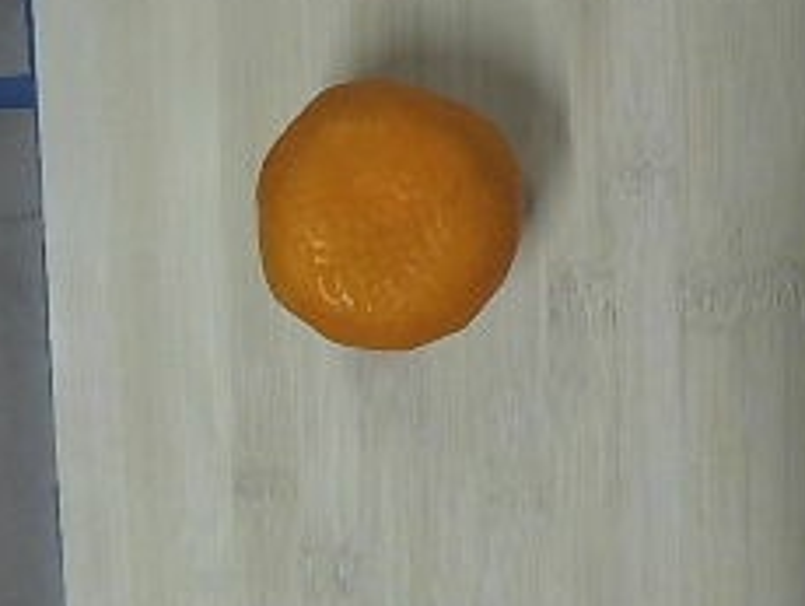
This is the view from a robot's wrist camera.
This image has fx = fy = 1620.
<question>How wide is the orange at pixel (x=390, y=218), so I know how far to open the claw?</question>
<answer>68 millimeters.</answer>
<question>Could you estimate how far the orange at pixel (x=390, y=218) is from the camera?</question>
<answer>410 millimeters.</answer>
